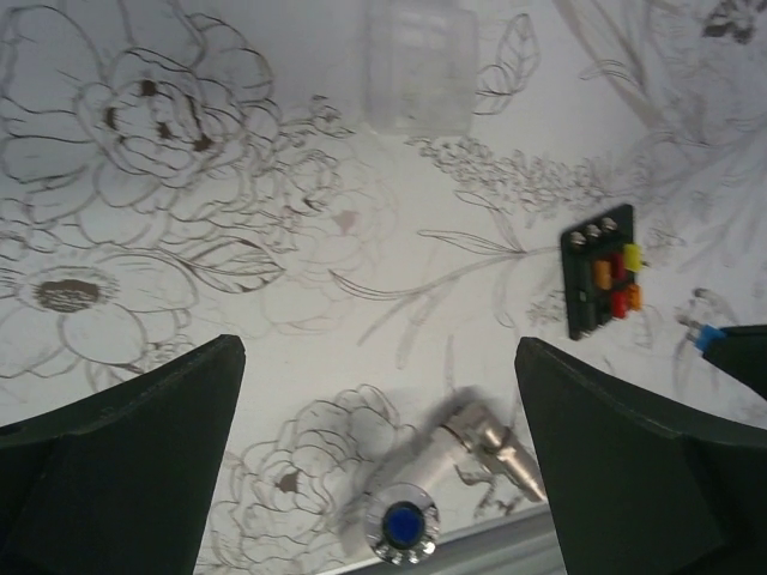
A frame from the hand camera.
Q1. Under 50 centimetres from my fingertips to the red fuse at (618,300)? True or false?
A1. True

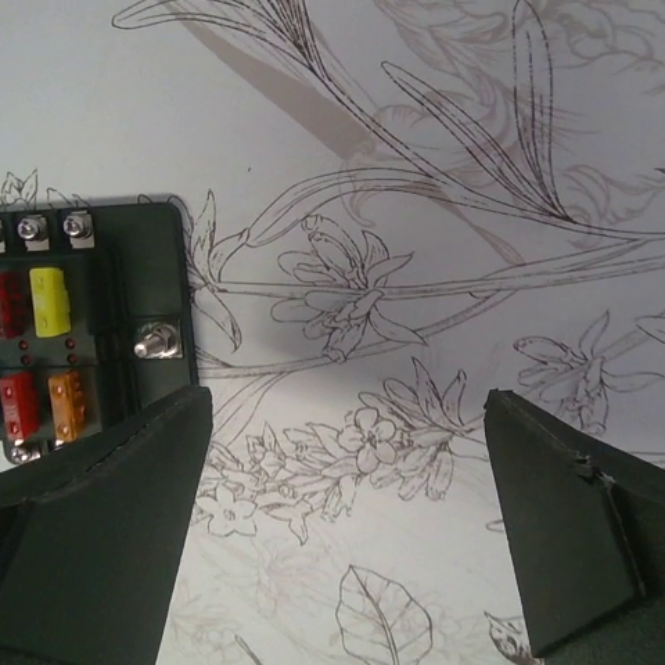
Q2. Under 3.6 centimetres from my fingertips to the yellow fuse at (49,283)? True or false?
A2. False

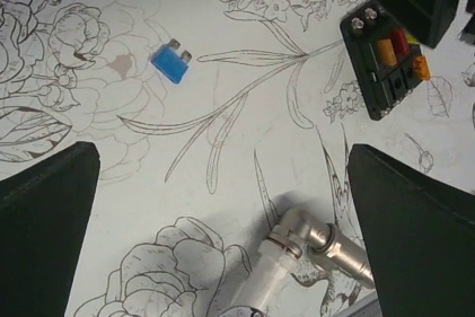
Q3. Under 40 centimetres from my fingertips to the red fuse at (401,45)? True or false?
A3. True

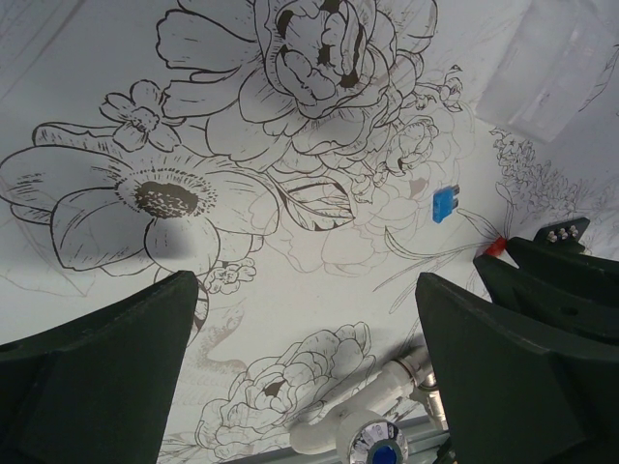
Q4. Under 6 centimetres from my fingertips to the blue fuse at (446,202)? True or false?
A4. False

